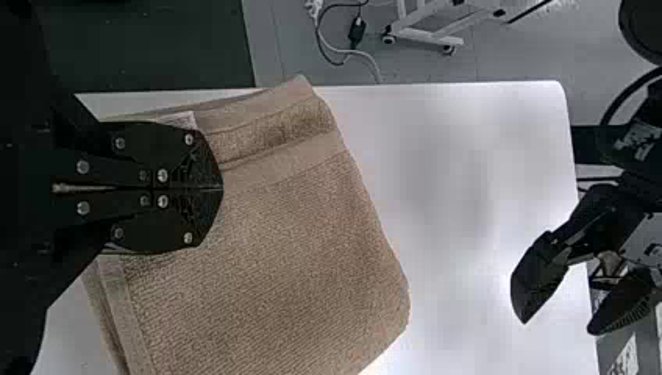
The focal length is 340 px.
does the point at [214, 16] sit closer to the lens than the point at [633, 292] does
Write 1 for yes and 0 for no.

0

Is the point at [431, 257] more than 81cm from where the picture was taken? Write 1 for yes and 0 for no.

0

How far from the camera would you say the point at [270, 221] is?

22.7cm, roughly.

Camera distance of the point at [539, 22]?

Estimated at 230.5cm.

